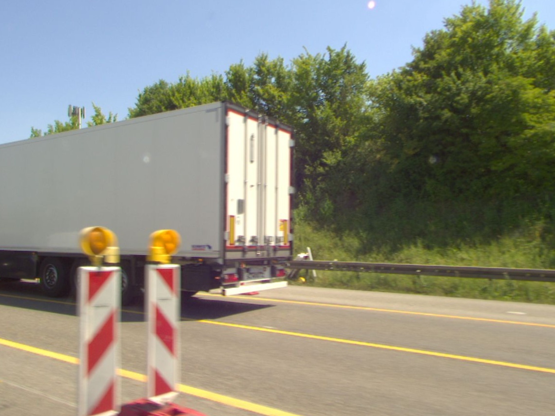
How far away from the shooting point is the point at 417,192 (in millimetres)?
21699

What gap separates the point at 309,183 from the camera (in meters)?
10.9

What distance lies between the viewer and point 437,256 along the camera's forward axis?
17.4 metres

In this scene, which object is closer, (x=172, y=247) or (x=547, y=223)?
(x=172, y=247)

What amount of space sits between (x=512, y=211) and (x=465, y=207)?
7.01 ft

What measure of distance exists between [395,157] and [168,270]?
68.5ft

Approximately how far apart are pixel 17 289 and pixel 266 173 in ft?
29.0

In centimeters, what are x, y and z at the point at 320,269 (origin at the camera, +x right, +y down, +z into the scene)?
(144, 202, 1624)

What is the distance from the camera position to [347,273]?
16051 mm

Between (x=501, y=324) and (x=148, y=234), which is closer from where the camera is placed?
(x=501, y=324)

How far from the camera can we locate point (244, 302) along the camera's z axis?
441 inches

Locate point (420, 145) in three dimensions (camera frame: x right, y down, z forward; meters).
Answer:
(6.24, -2.60, 21.44)

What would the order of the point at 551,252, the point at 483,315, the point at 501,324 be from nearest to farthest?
the point at 501,324 → the point at 483,315 → the point at 551,252

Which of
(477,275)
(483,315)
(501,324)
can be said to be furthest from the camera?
(477,275)

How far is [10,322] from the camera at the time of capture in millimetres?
8065

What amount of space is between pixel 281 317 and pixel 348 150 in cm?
1826

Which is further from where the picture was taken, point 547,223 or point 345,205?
point 345,205

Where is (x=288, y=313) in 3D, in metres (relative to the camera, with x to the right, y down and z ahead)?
(0.21, 2.07, 9.66)

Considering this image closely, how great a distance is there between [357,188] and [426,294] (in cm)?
1148

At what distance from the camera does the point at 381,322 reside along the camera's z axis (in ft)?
29.2

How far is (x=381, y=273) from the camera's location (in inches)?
593

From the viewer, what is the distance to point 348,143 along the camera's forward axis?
25.9m

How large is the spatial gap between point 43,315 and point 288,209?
521 centimetres
